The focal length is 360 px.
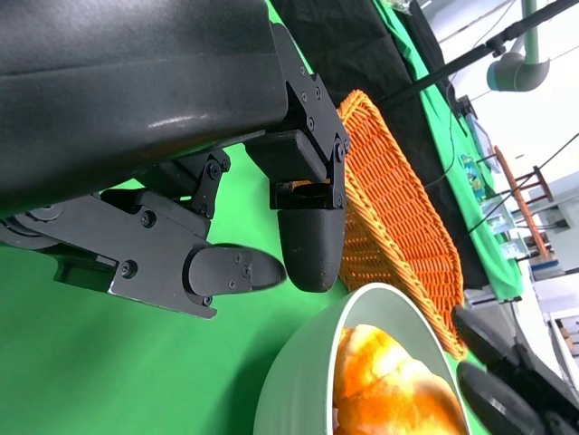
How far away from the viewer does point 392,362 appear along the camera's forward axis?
212 millimetres

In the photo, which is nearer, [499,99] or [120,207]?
[120,207]

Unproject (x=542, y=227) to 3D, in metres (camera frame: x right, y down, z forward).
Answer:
(0.861, 0.034, 1.225)

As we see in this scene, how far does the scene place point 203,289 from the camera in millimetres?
99

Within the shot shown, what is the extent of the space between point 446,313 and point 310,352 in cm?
28.8

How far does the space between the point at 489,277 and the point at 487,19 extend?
1136 millimetres

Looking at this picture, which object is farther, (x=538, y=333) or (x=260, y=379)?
(x=538, y=333)

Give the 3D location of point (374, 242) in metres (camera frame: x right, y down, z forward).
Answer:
(0.070, 0.021, 0.317)

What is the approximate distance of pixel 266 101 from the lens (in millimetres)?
80

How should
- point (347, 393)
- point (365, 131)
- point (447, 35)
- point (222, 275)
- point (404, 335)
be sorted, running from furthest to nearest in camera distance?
point (447, 35) > point (365, 131) > point (404, 335) > point (347, 393) > point (222, 275)

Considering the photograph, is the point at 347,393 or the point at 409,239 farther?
the point at 409,239

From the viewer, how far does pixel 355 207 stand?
298mm

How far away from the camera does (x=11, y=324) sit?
157 millimetres

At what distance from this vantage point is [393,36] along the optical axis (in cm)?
73.9

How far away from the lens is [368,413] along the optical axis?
0.192 meters

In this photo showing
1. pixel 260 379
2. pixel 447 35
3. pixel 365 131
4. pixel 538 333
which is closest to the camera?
pixel 260 379

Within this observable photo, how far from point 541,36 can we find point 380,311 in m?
1.244

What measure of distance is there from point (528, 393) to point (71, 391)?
248mm

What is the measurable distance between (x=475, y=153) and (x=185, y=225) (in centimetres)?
128.0

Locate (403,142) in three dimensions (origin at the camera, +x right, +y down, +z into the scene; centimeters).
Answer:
(25.3, -17.7, 83.1)

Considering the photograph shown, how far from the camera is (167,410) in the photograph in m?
0.197

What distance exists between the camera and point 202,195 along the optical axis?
0.120m

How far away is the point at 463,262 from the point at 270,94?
0.960 metres
